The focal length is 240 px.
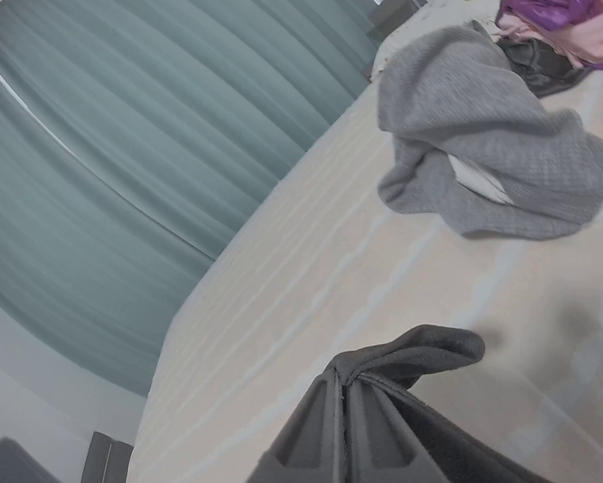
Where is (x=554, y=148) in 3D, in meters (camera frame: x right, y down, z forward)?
(0.136, -0.053, 0.086)

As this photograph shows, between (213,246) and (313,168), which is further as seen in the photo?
(213,246)

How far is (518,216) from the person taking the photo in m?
0.117

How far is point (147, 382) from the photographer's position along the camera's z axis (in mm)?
1798

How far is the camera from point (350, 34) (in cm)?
107.9

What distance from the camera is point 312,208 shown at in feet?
1.580

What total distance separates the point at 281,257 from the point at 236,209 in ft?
3.087

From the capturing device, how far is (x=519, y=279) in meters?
0.113

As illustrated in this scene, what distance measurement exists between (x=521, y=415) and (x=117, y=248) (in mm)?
1716

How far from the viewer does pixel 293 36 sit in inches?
40.51

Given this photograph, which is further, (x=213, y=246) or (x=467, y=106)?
(x=213, y=246)

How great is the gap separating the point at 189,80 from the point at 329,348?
1332 mm

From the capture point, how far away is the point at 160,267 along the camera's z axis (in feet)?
4.520

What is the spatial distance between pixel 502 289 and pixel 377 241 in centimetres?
14.5

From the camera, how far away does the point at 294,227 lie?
0.496 metres

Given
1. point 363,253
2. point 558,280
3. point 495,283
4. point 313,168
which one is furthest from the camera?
point 313,168

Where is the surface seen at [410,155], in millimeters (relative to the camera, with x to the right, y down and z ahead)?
(107, -88, 222)

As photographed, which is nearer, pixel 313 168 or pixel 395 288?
pixel 395 288

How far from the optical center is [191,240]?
1340 mm

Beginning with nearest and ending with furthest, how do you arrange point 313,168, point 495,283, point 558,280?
point 558,280
point 495,283
point 313,168

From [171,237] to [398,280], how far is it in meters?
1.389

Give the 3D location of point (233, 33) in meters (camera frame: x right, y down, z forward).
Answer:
(-0.362, -1.003, 0.972)

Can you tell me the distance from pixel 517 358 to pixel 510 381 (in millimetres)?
13
